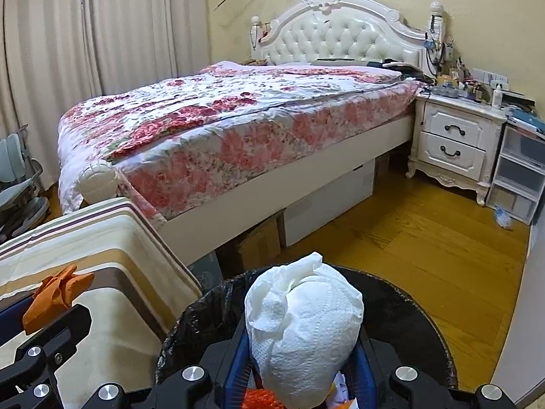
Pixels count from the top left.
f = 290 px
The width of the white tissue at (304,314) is 0.04 meters.
